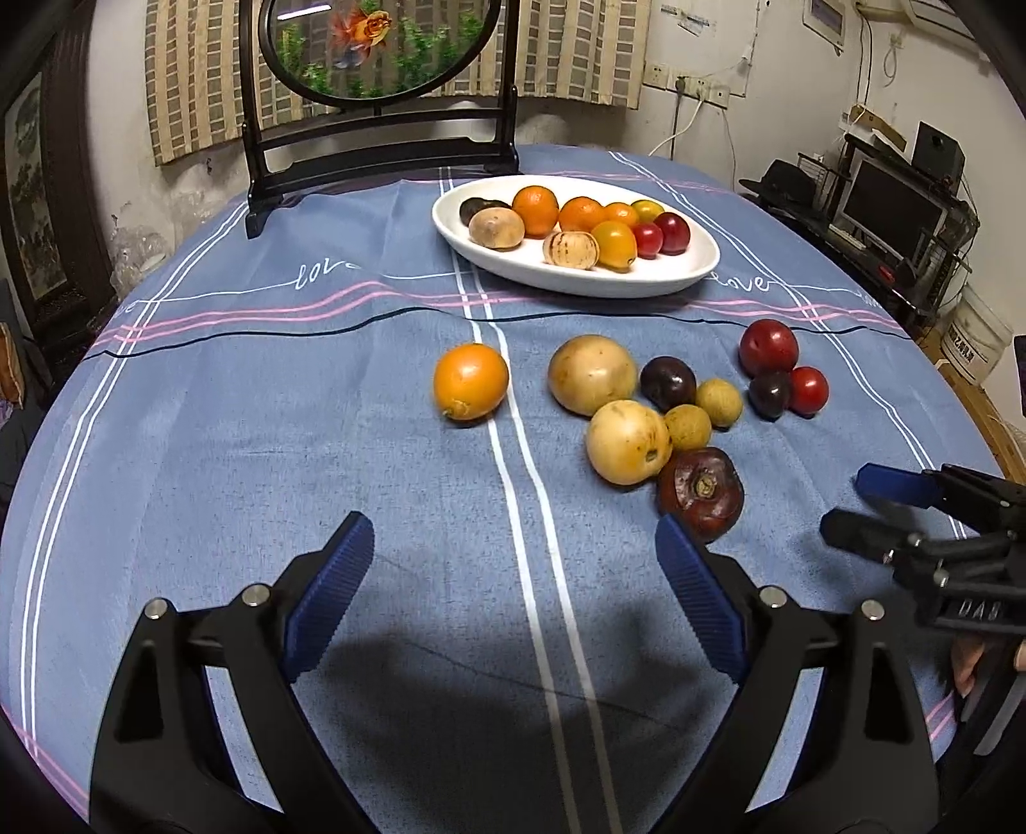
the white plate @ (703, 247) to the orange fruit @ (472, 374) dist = 27.1 cm
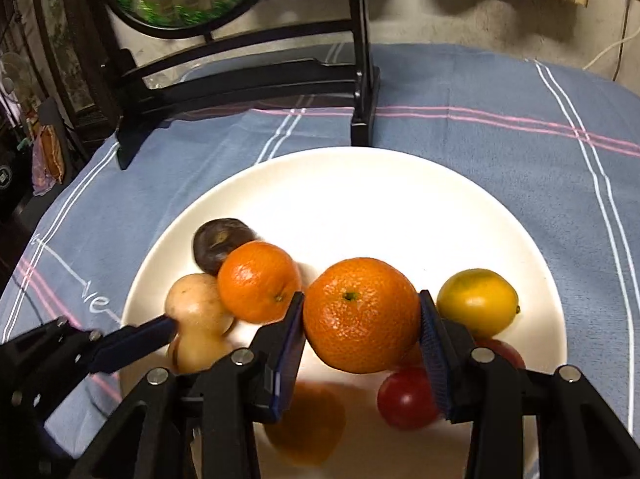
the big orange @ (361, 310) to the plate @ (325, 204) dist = 12.4 cm
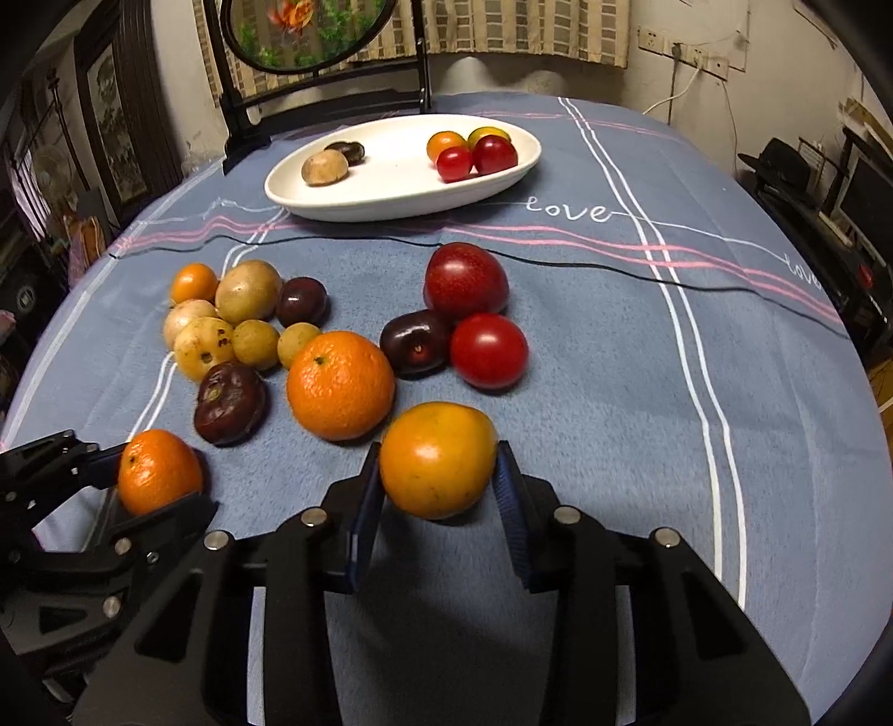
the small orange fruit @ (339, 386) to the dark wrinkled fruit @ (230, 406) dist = 6.0 cm
